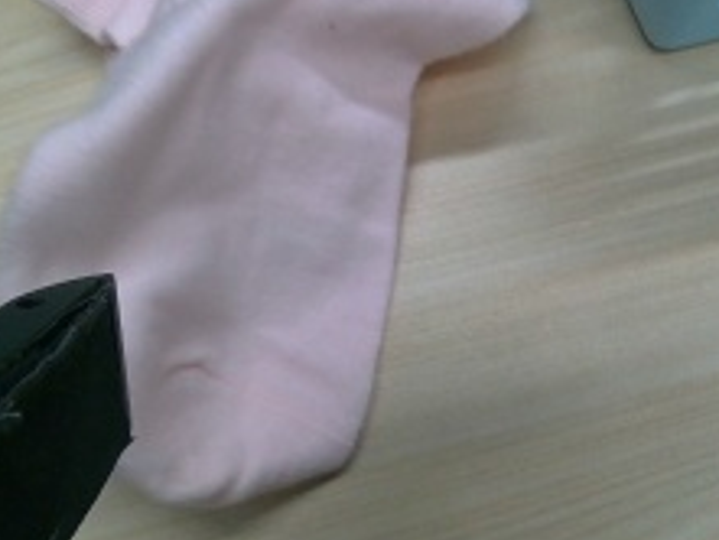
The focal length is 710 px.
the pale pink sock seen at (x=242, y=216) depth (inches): 6.2
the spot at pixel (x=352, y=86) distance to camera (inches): 6.4
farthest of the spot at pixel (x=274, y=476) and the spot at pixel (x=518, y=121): spot at pixel (x=518, y=121)
